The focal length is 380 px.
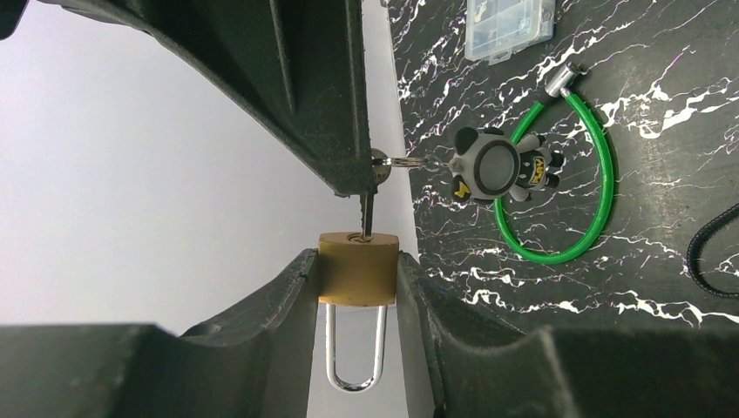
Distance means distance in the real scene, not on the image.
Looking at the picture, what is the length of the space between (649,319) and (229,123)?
2.376 feet

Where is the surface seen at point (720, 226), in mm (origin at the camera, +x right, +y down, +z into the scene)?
(328, 13, 341)

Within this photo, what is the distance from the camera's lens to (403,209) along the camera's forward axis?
2.802ft

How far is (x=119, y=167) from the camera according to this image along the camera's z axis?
65.2 cm

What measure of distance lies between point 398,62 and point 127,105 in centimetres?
57.2

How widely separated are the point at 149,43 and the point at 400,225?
61.7 cm

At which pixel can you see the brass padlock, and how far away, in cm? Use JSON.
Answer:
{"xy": [357, 261], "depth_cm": 13.5}

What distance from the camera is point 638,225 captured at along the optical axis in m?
0.41

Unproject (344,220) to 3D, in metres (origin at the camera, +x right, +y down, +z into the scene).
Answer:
(-0.038, 0.017, 0.798)

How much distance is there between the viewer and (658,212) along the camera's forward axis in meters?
0.39

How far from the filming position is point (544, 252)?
1.706ft

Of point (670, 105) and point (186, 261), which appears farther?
point (186, 261)

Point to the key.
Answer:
(366, 212)

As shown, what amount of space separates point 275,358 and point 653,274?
0.46 metres

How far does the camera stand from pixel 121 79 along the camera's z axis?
2.221ft

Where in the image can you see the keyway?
(357, 236)

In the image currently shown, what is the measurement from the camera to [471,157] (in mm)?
142

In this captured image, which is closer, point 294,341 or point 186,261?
point 294,341

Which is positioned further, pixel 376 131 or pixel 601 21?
pixel 376 131

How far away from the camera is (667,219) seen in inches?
14.99
